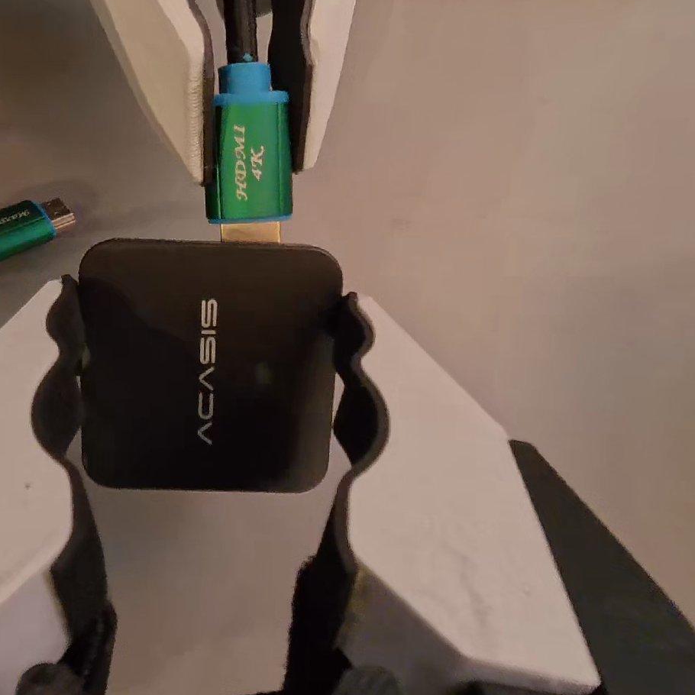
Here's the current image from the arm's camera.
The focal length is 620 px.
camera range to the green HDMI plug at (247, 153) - 13.1 centimetres
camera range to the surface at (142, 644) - 19.1 centimetres
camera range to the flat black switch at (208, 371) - 13.9 centimetres
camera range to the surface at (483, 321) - 25.9 centimetres
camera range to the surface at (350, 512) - 8.0 centimetres
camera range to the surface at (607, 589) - 7.8 centimetres
